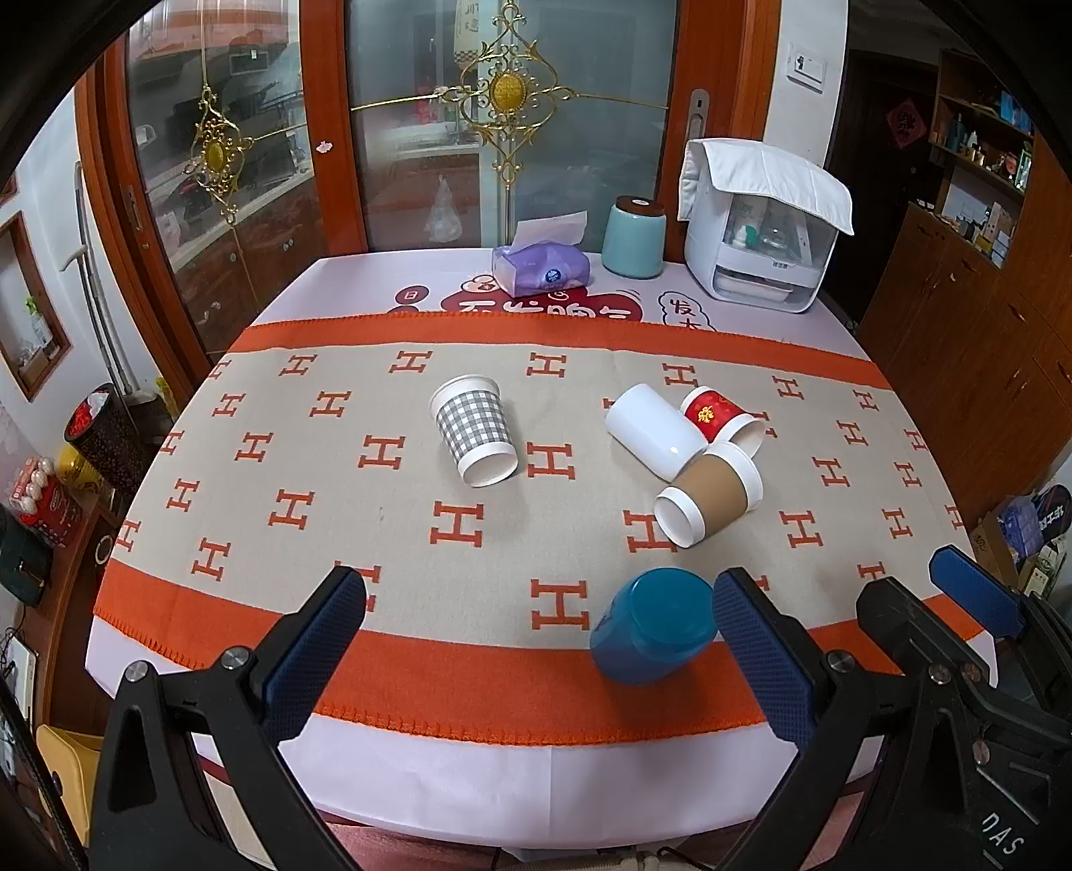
(1) Does the grey checked paper cup near 467,409 measure over 3 cm across?
(A) Yes
(B) No
Solution: (A) Yes
(2) Which way, closer to the camera or farther from it, must the blue cup near 656,624 be carried to arrive at the red paper cup near 720,419?
(A) closer
(B) farther
Solution: (B) farther
(3) Which way, left or right, should the grey checked paper cup near 467,409 be dragged across the image to reach the red paper cup near 720,419?
(A) left
(B) right
Solution: (B) right
(4) in the photo, does the blue cup near 656,624 have to go down or up to get to the grey checked paper cup near 467,409?
(A) up
(B) down
Solution: (A) up
(5) In the picture, is the white cup near 656,433 further left or further right than the grey checked paper cup near 467,409?
(A) left
(B) right
Solution: (B) right
(6) Horizontally in the photo, is the path from the grey checked paper cup near 467,409 to the blue cup near 656,624 to the right or to the left?
(A) right
(B) left
Solution: (A) right
(7) Is the blue cup near 656,624 supposed to come closer to the camera or go farther from the camera to get to the white cup near 656,433?
(A) farther
(B) closer
Solution: (A) farther
